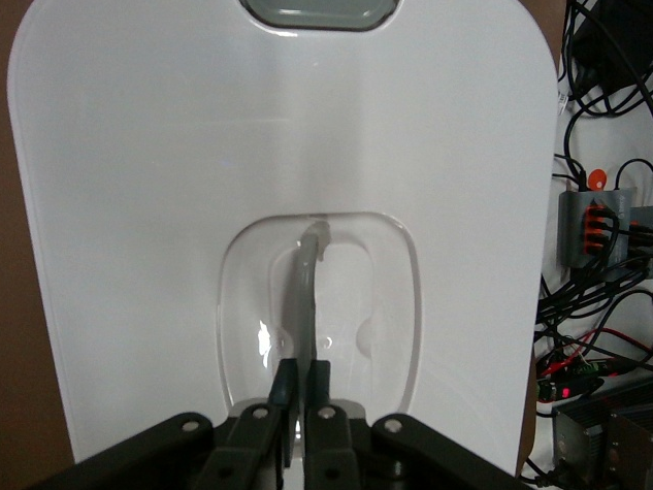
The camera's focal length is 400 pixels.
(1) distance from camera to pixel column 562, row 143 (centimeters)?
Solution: about 47.6 centimeters
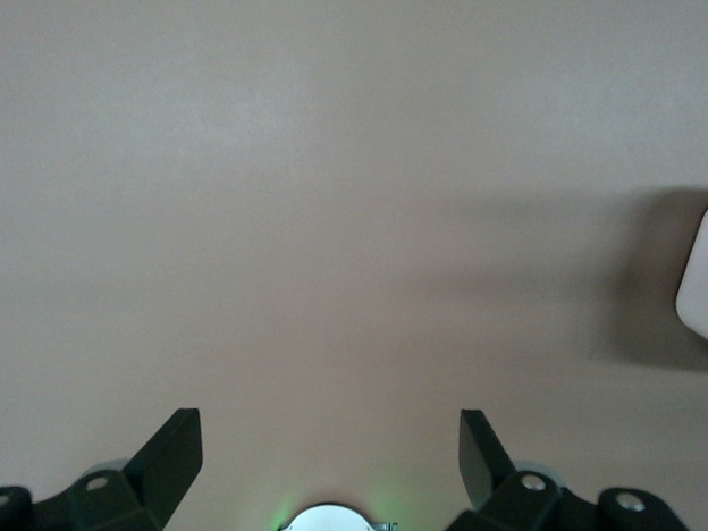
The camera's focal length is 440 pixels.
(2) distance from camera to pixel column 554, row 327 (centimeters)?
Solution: about 60.6 centimeters
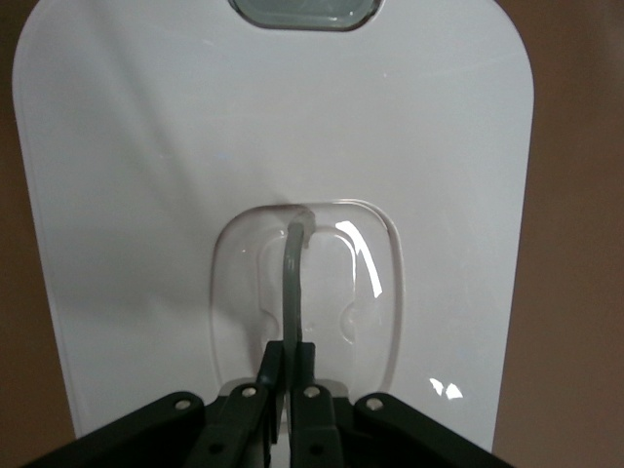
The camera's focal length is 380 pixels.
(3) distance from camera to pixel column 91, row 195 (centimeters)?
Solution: about 18.3 centimeters
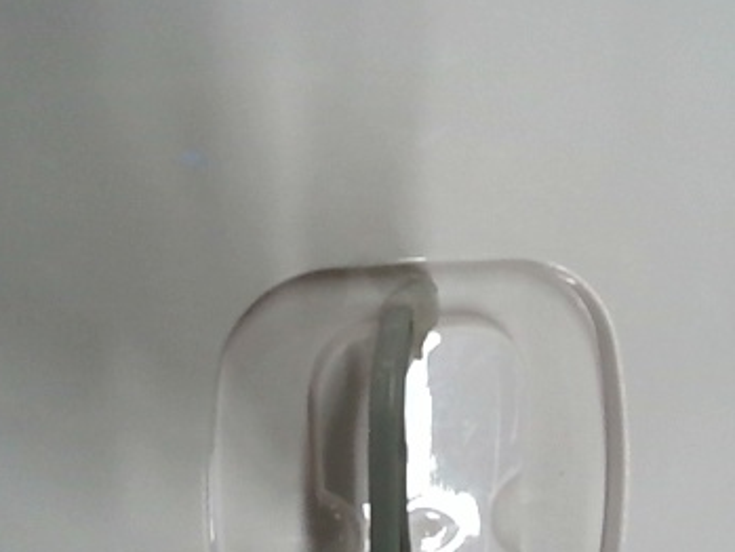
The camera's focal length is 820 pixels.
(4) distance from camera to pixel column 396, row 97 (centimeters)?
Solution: about 19.7 centimeters
